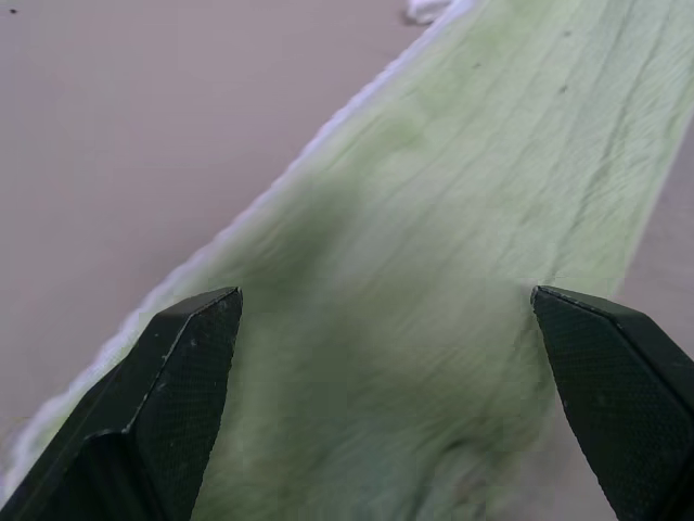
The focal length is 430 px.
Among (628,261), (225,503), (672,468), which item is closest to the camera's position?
(672,468)

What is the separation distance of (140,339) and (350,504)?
51 millimetres

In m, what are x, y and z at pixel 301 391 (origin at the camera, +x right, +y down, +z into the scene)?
(-0.010, 0.028, 0.094)

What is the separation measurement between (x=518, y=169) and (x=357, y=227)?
0.052 metres

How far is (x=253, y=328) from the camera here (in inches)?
4.02

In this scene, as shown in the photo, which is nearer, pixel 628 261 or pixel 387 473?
pixel 387 473

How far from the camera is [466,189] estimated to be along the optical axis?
0.121 metres

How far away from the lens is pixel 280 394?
0.306 feet

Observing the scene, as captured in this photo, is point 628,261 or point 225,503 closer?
point 225,503

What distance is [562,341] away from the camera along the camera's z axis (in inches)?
3.44

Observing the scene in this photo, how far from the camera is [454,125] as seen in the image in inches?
5.40

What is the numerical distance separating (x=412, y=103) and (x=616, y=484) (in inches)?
4.51

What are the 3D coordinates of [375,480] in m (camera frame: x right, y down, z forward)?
(0.006, 0.044, 0.085)

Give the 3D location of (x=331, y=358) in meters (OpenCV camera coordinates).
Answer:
(-0.004, 0.022, 0.099)

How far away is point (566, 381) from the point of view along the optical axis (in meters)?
0.086

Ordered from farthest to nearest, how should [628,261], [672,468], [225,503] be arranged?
[628,261] > [225,503] > [672,468]

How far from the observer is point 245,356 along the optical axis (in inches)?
3.86

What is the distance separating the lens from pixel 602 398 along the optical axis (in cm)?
7.5

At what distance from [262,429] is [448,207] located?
0.241 ft

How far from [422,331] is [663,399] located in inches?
1.96

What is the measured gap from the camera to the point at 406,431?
90mm

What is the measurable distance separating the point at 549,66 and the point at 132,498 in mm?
168

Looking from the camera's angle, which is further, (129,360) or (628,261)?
(628,261)
